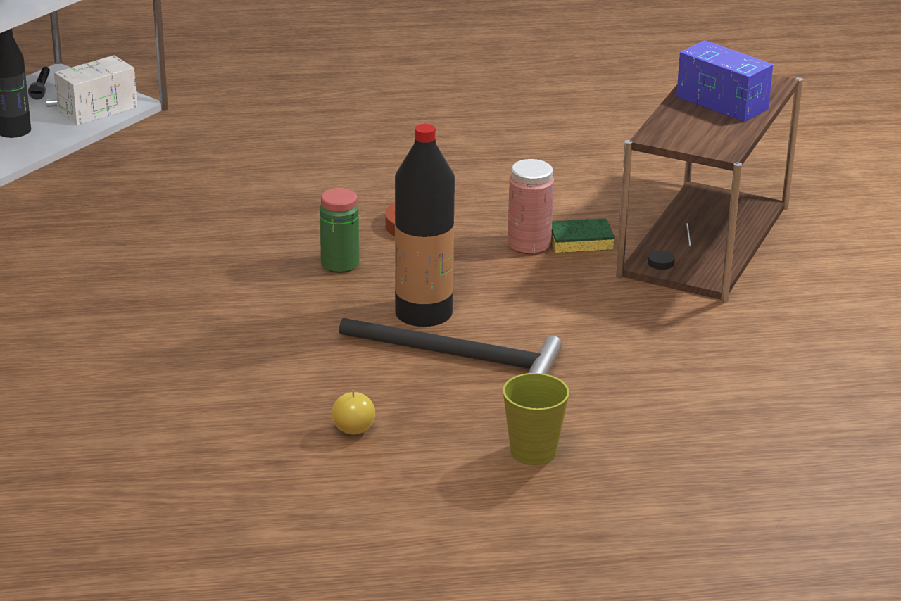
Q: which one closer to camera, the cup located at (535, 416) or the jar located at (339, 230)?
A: the cup
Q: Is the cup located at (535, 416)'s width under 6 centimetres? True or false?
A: false
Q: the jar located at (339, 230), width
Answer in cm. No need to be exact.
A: 6 centimetres
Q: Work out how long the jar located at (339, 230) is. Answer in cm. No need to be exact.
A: 13 centimetres
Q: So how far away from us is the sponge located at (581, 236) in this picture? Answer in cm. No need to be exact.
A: 319 centimetres
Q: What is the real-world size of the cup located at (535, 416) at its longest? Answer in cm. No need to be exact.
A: 12 centimetres
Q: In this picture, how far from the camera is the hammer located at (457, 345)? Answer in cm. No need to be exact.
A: 291 centimetres
